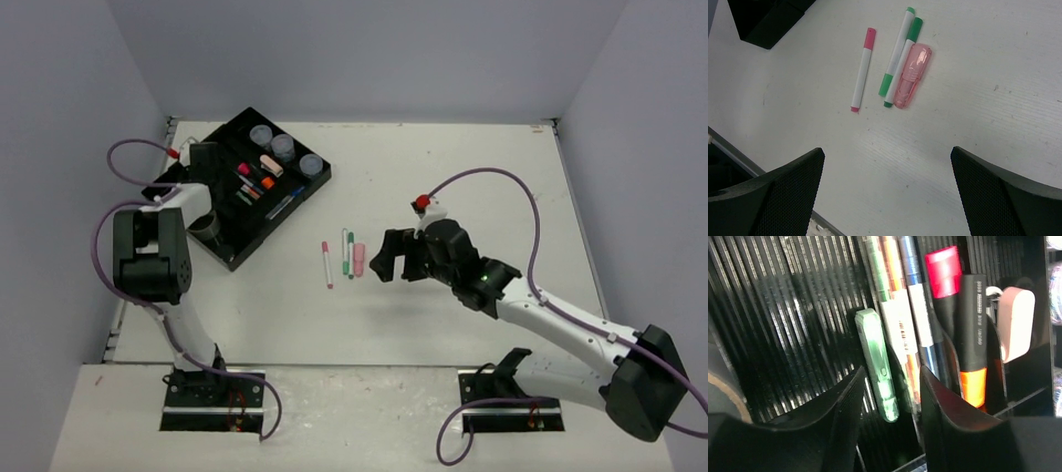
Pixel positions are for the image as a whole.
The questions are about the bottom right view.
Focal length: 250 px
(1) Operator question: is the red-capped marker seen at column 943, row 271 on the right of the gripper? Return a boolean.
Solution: True
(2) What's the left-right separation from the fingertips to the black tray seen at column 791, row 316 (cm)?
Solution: 6.2 to the left
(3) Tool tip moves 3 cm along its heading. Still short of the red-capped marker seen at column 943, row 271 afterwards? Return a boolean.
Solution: True
